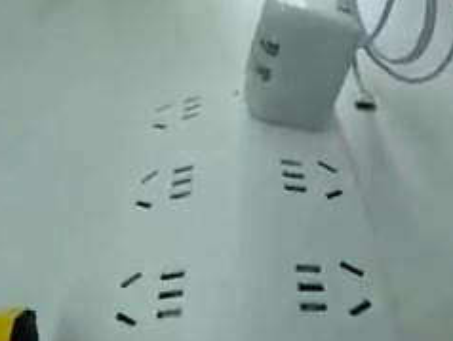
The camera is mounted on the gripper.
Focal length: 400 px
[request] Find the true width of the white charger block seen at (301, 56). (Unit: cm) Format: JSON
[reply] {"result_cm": 3.8}
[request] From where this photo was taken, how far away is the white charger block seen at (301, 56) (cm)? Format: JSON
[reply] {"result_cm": 14.9}
